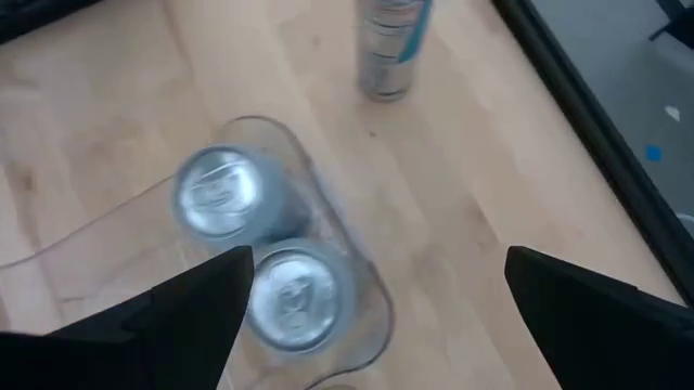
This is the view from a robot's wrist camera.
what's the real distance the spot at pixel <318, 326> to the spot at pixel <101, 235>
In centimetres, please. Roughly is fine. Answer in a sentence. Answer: The estimated distance from the spot at pixel <101, 235> to the spot at pixel <318, 326> is 26 centimetres.
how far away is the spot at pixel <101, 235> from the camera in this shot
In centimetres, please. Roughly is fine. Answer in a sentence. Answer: The spot at pixel <101, 235> lies at roughly 32 centimetres from the camera.
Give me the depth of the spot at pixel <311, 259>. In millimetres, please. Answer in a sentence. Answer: The z-distance from the camera to the spot at pixel <311, 259> is 184 millimetres.
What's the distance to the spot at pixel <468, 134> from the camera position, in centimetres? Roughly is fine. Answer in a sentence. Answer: In camera coordinates, the spot at pixel <468, 134> has a depth of 32 centimetres.
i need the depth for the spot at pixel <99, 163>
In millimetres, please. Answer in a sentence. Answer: Measured from the camera, the spot at pixel <99, 163> is 334 millimetres away.
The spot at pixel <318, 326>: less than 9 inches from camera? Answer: yes
